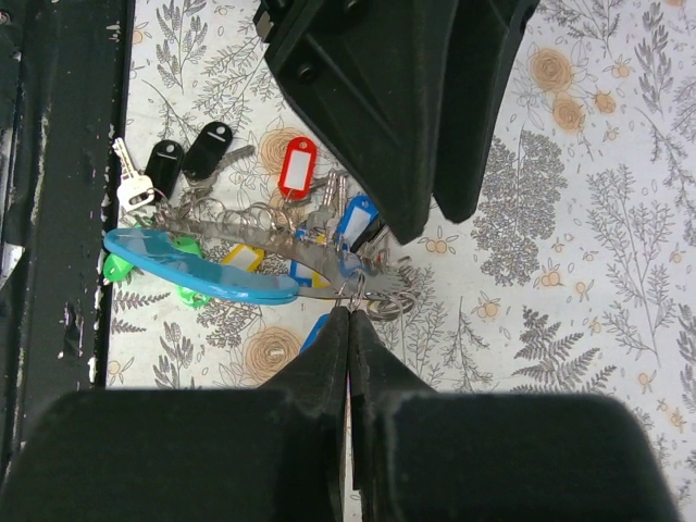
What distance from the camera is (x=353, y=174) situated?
6.21 inches

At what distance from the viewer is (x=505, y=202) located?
1.098ft

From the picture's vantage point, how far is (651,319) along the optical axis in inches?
13.48

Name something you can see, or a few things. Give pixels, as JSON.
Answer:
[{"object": "keyring", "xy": [207, 265]}]

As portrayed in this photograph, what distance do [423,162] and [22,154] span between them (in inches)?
11.24

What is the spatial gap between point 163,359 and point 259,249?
96mm

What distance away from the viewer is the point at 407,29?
0.396 ft

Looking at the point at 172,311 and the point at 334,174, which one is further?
the point at 334,174

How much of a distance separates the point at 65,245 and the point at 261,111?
0.162 m

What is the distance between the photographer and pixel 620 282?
0.342m

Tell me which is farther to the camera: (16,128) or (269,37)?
(16,128)

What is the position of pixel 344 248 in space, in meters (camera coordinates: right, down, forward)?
(-0.005, -0.012, 0.297)

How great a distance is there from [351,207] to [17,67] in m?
0.245

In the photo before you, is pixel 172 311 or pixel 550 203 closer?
pixel 172 311

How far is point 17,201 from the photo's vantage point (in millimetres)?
277

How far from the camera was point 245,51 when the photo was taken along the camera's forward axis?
1.040 ft

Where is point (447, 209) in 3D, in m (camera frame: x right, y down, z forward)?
(0.041, -0.024, 0.183)

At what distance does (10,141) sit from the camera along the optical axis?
0.278 m
